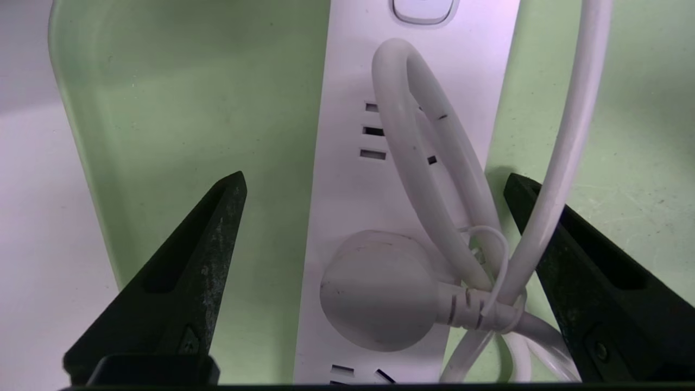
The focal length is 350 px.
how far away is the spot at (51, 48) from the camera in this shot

14.6cm

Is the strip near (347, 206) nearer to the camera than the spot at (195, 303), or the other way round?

the spot at (195, 303)

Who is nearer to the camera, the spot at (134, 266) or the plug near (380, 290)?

the plug near (380, 290)

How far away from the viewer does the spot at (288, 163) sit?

13.8cm

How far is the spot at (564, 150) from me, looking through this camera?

9.2cm

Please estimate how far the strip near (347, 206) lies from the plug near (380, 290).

2.8cm

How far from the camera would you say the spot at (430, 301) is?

9.0cm

